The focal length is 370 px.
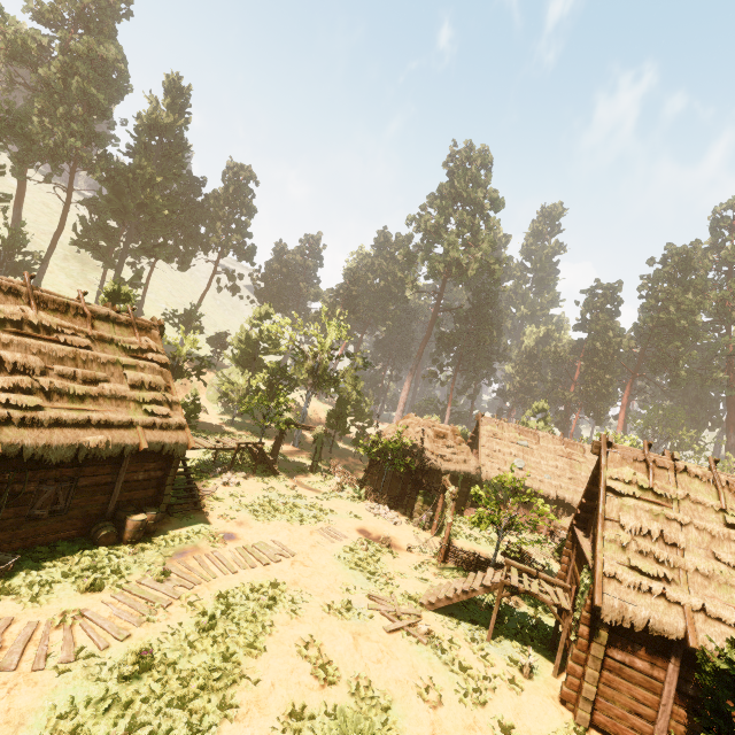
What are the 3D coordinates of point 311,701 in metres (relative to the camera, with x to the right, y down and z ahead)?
(-1.37, 8.22, 9.05)

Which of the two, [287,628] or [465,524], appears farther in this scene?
[465,524]

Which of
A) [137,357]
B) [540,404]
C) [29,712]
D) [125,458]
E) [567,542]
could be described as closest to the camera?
[29,712]

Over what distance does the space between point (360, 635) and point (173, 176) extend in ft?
172

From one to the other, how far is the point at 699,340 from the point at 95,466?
75.7m

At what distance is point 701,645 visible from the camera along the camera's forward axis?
28.7 ft

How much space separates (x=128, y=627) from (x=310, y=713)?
16.6ft

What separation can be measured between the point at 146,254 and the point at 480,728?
52217 millimetres

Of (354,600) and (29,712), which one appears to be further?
(354,600)

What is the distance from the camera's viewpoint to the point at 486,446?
3130 cm

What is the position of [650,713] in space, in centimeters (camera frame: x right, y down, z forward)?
(758, 927, 984)

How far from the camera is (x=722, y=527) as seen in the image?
37.4 feet

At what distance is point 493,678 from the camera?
1116 cm

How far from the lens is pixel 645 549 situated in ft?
36.4

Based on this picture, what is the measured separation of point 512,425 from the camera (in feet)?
109

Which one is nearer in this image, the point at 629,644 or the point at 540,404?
the point at 629,644

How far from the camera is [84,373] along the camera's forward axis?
42.1ft

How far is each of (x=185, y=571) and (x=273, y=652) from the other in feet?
14.3

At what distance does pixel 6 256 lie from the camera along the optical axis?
36594 mm

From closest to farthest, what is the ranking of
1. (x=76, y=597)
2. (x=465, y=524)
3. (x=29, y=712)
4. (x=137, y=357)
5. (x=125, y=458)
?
(x=29, y=712) → (x=76, y=597) → (x=125, y=458) → (x=137, y=357) → (x=465, y=524)

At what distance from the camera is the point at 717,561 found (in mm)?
10828

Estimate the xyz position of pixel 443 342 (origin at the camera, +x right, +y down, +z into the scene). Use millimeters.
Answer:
(13014, -4208, 62625)

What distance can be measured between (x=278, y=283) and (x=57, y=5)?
136 ft
